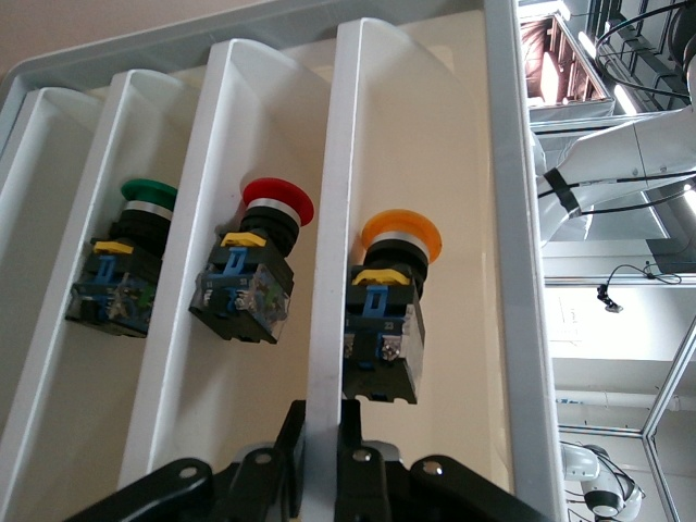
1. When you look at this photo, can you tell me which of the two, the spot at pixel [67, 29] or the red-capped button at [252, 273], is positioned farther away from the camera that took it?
spot at pixel [67, 29]
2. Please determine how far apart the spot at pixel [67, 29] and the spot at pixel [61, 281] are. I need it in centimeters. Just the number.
21.0
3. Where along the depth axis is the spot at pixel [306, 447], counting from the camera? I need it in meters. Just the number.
0.135
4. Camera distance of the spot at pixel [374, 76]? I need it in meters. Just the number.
0.203
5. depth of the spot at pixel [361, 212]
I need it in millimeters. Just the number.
187
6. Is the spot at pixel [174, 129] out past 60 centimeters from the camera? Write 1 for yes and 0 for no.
0
